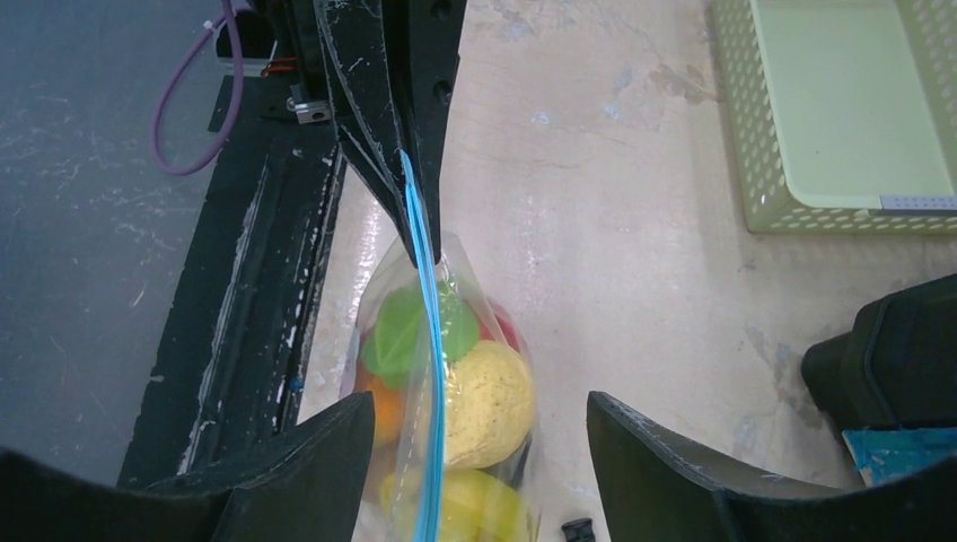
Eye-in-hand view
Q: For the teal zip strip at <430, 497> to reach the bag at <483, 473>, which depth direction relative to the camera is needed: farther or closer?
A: farther
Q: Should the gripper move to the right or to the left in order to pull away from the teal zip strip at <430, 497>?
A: right
